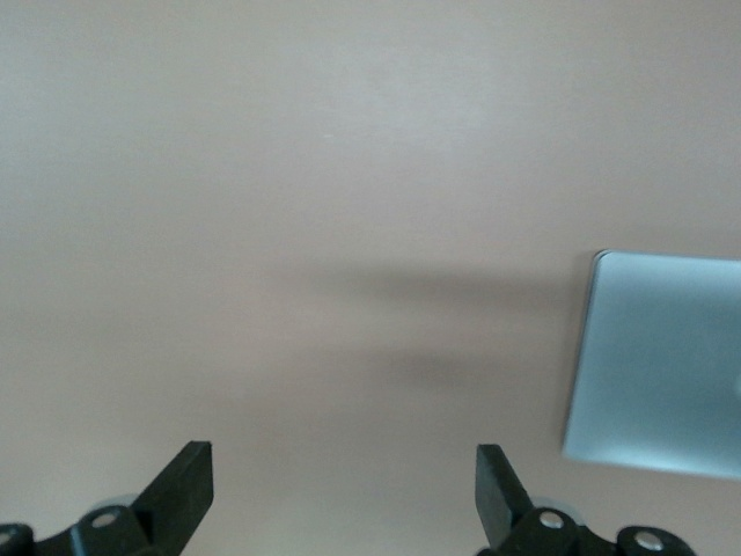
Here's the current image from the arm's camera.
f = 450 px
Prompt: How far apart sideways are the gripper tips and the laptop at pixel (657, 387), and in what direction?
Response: 27.4 centimetres right.

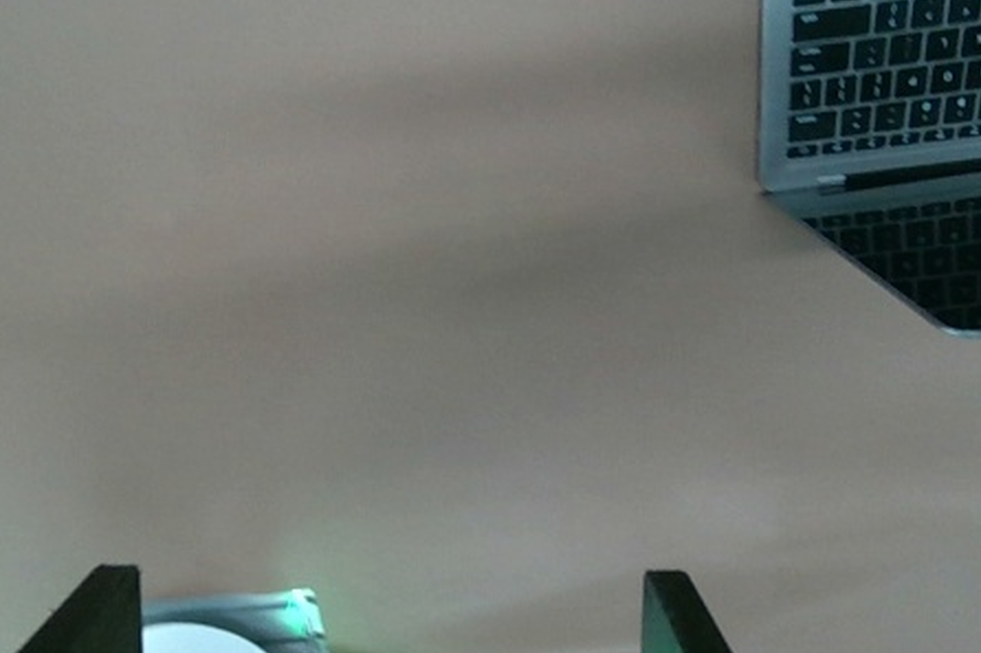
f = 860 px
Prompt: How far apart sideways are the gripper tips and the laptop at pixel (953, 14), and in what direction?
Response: 27.2 centimetres right.

